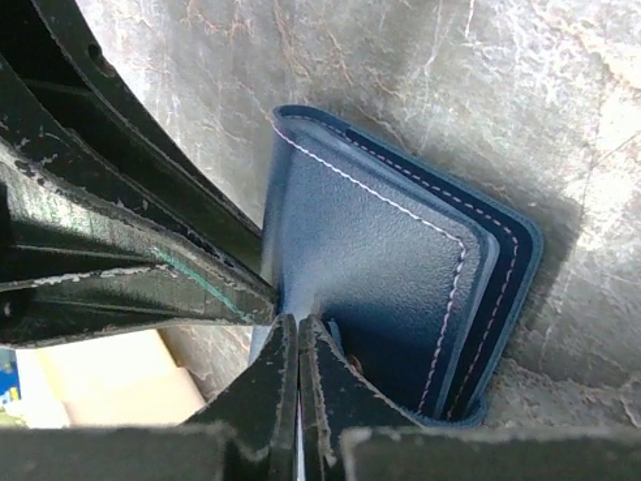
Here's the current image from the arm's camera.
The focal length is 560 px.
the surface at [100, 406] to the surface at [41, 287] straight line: 100 mm
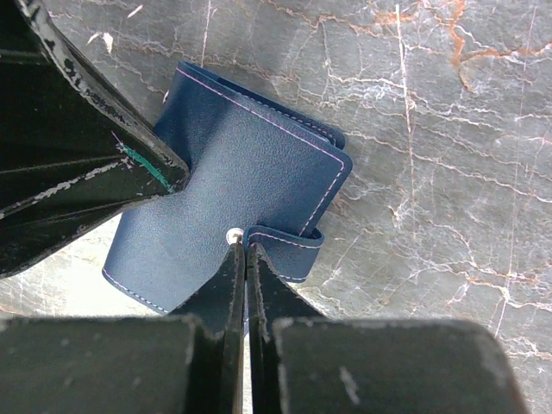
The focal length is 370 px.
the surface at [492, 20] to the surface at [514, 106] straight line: 32 mm
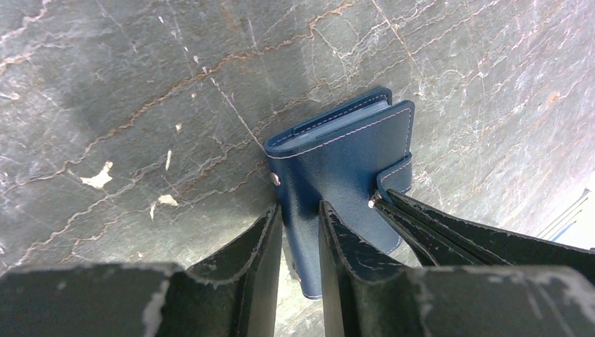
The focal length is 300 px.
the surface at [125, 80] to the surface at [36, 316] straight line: 82 mm
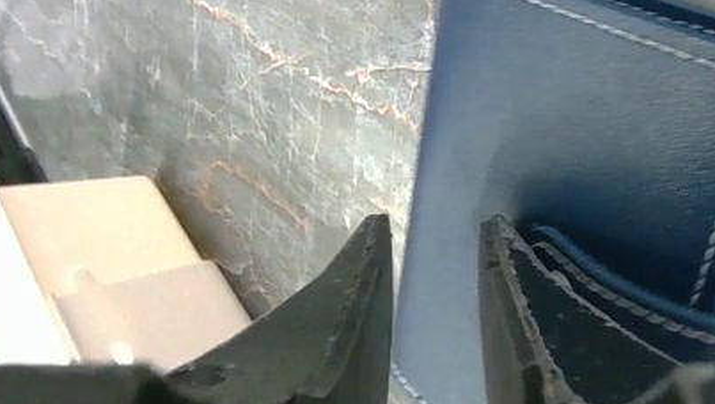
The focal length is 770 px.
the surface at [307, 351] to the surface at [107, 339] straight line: 190 mm
